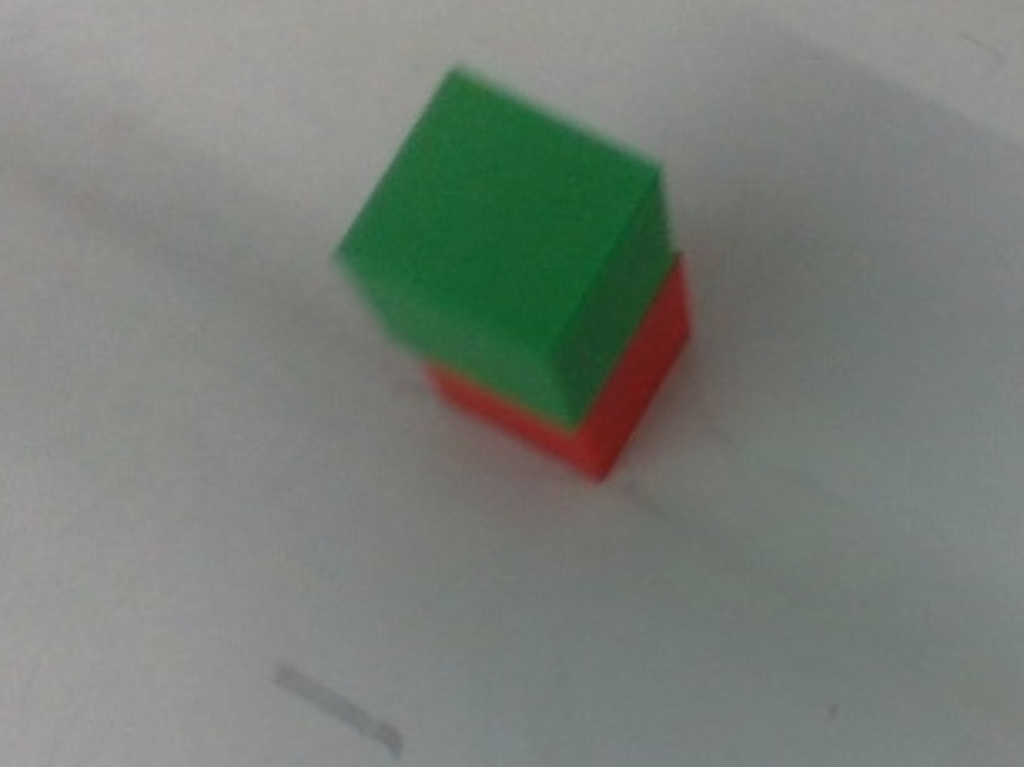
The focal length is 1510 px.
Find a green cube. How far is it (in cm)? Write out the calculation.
Pixel: (506, 252)
Endpoints: (382, 182), (640, 311)
Span in the image = √((640 - 382)² + (311 - 182)²) = 288 px
Actual span ≈ 6.3 cm
Depth = focal length × actual span / span in the image = 1510 × 6.3 / 288 = 33.0 cm
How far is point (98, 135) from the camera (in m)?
0.436
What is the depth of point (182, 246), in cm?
42.7
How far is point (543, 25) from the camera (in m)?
0.434
